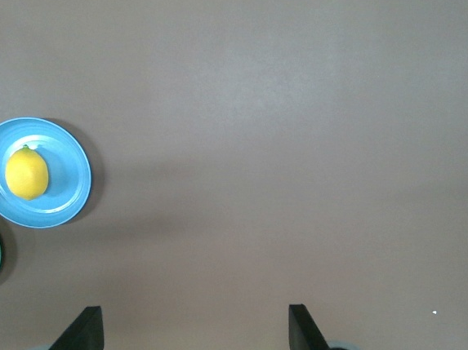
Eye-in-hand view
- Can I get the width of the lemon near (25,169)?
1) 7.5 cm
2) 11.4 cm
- 1)
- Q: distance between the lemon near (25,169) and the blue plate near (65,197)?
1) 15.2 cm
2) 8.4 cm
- 2)
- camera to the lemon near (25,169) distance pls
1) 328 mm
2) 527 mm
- 2)
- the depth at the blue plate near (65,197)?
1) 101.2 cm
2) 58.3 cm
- 2)
